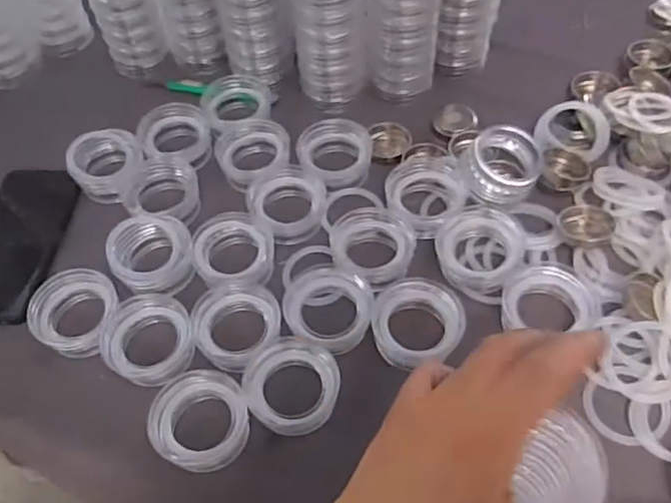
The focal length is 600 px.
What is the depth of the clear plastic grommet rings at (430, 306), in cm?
45.5
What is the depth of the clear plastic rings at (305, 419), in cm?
44.7
